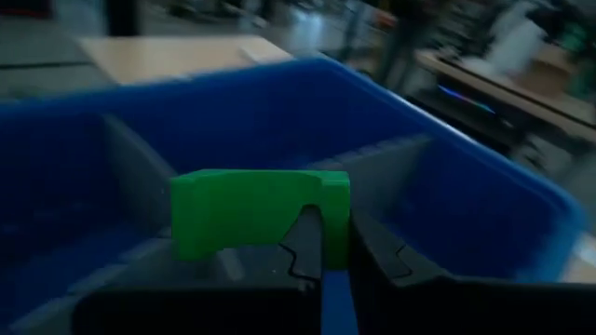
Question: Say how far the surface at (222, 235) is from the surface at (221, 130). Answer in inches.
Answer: 14.8 inches

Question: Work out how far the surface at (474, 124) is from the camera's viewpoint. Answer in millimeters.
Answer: 1704 millimeters

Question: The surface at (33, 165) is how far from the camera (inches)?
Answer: 12.6 inches

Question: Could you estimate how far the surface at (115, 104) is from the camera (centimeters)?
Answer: 34.7 centimeters

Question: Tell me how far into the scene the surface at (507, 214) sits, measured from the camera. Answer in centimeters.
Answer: 36.7 centimeters

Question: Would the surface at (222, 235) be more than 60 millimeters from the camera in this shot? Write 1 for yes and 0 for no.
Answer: 1

